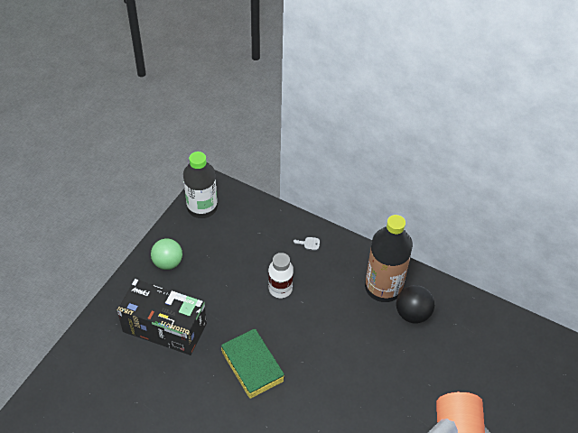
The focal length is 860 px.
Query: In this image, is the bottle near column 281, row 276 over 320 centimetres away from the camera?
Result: Nope.
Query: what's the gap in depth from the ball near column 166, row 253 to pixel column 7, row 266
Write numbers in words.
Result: Eighty centimetres.
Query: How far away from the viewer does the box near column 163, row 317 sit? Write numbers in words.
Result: One hundred forty-four centimetres.
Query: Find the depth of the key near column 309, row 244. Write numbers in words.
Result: One hundred sixty-two centimetres.
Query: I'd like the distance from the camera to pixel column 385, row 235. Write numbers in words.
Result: One hundred forty-four centimetres.
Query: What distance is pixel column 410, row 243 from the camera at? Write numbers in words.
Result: One hundred forty-six centimetres.
